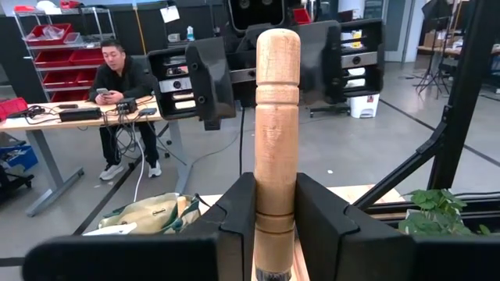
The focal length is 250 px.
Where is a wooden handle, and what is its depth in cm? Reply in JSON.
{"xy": [278, 41], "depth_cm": 8.8}
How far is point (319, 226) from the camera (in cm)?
7.1
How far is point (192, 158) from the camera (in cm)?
290.1
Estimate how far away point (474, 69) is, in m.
0.453
